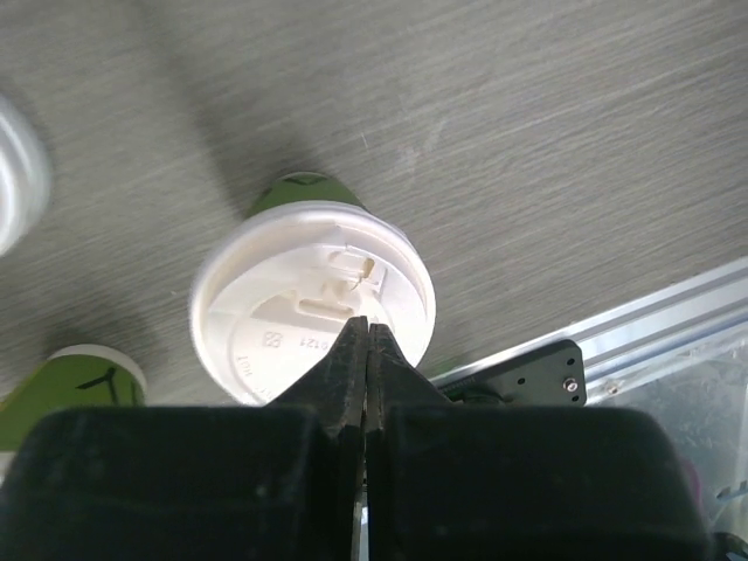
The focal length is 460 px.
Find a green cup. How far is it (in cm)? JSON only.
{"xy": [84, 374], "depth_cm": 24.6}
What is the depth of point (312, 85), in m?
0.233
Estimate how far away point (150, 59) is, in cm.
21.4
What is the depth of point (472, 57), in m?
0.241
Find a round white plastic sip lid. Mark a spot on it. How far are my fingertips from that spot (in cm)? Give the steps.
Where the fingertips would meet: pixel (367, 335), depth ≈ 14.9 cm
Round white plastic sip lid: pixel (307, 265), depth ≈ 13.7 cm
Forward = object depth - fingertip depth = 13.7 - 14.9 = -1.2 cm
Right of the fingertips ≈ -1.8 cm
Down from the fingertips ≈ -2.2 cm
Total distance = √(forward² + right² + down²) = √((-1.2)² + (-1.8)² + (-2.2)²) = 3.1 cm
